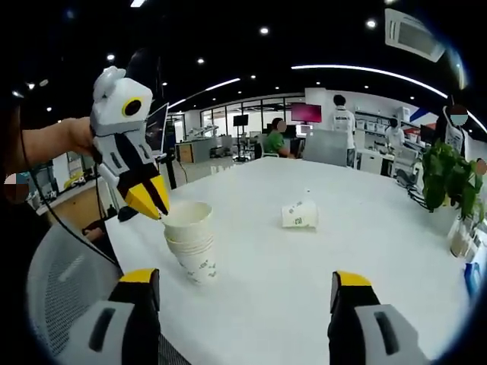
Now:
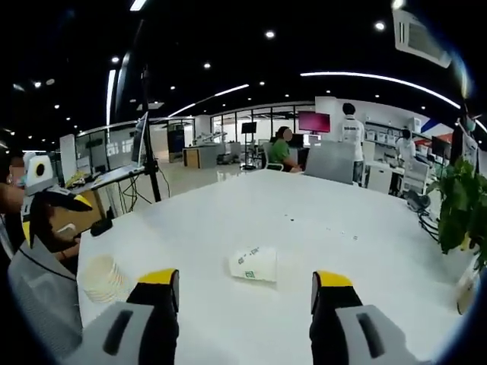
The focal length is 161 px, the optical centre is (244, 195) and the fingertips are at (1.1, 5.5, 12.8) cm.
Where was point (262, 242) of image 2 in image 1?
[299, 199]
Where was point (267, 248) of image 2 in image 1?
[308, 200]
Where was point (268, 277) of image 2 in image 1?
[312, 222]
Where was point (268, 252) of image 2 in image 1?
[310, 203]
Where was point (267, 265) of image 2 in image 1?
[311, 212]
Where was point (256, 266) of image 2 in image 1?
[303, 213]
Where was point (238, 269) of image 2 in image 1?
[289, 218]
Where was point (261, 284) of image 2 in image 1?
[305, 230]
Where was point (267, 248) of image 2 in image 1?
[308, 200]
